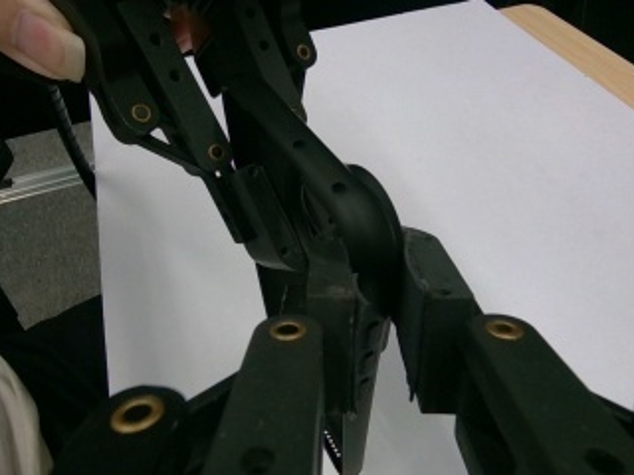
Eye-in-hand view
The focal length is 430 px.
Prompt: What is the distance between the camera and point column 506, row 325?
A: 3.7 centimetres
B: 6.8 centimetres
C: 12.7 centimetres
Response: B

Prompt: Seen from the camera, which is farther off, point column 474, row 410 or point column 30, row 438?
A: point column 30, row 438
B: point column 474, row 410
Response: A

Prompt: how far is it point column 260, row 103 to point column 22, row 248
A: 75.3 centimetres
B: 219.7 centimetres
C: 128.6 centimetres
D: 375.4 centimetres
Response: C

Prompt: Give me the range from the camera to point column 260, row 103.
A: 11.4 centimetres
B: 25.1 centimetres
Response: A

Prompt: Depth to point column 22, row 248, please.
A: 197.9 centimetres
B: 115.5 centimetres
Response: B

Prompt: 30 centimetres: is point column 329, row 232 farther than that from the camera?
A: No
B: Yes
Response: A

